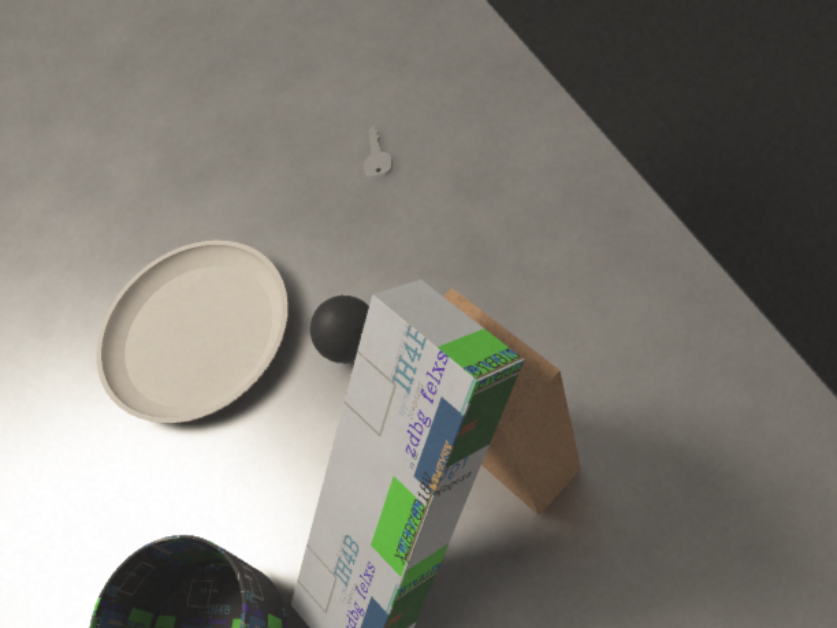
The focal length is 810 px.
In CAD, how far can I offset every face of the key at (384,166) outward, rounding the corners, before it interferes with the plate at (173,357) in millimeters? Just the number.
96
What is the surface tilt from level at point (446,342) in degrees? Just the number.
38
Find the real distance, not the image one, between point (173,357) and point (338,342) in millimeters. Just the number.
134
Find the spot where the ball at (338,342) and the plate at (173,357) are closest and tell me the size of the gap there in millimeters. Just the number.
24
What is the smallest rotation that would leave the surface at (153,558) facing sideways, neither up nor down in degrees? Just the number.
1
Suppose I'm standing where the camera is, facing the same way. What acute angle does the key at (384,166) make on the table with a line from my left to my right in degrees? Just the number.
83
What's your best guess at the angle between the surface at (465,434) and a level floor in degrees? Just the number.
89
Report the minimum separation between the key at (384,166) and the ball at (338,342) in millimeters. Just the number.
114
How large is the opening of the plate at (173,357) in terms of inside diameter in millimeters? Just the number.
131
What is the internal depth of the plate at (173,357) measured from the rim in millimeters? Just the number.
10
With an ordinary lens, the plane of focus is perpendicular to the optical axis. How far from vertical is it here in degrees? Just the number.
58
